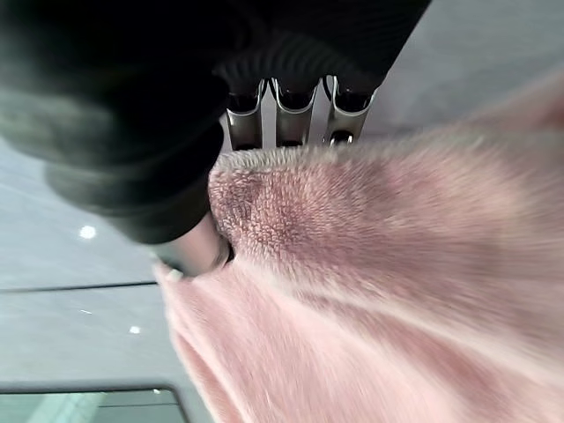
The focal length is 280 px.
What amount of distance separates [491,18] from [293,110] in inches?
10.00

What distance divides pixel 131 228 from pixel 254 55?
0.056m

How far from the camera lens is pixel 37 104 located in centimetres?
4.5

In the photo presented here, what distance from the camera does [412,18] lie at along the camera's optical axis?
65 millimetres

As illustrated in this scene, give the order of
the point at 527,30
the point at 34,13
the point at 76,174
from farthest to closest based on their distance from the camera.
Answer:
the point at 527,30, the point at 76,174, the point at 34,13

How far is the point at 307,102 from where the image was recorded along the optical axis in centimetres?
12.1

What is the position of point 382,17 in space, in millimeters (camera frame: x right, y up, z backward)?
(26, 47, -63)

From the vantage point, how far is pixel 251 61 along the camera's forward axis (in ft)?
0.216

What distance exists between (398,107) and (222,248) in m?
0.257

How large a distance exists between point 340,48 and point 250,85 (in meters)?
0.030

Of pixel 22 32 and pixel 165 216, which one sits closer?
pixel 22 32

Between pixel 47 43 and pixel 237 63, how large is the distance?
3.8 centimetres

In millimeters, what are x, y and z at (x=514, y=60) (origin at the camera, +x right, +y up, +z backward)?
(226, 151, -252)

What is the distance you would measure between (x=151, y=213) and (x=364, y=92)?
0.085 metres

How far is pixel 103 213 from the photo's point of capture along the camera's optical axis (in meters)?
0.069

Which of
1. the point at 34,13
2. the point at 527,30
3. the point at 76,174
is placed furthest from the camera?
the point at 527,30

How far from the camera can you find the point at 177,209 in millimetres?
77

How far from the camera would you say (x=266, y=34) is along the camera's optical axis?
0.194ft

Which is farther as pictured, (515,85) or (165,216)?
(515,85)

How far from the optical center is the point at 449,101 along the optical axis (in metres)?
0.275

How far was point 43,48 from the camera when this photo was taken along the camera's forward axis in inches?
1.48

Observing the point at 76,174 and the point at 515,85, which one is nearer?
the point at 76,174

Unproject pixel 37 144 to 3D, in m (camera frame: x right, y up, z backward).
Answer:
(-0.043, 0.015, -0.052)
